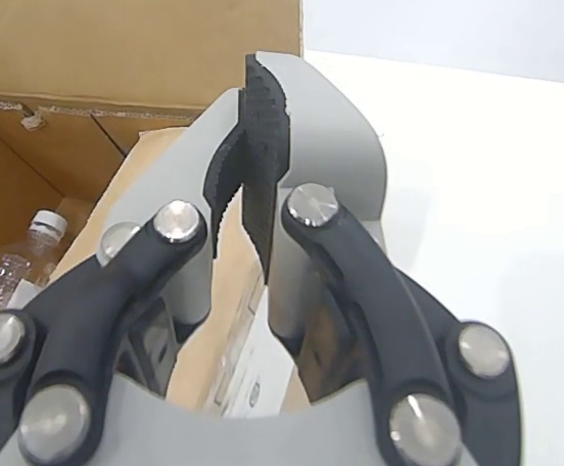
**Question:** In this picture, how far from the camera is the box at pixel (x=11, y=172)?
**Answer:** 40.5 centimetres

**Question:** Camera-wise, the point at (x=56, y=8) or the point at (x=481, y=369), which is closer?
**Answer:** the point at (x=481, y=369)

**Question:** What's nearer the camera in this picture, the point at (x=511, y=298) or the point at (x=9, y=337)?
**Answer:** the point at (x=9, y=337)

**Question:** Tell me how far into the scene the point at (x=529, y=377) sits, measured from the camera.
**Answer:** 32.6 centimetres

**Question:** Let me check the distance from the box at pixel (x=11, y=172) to the point at (x=524, y=27).
**Answer:** 121.5 centimetres

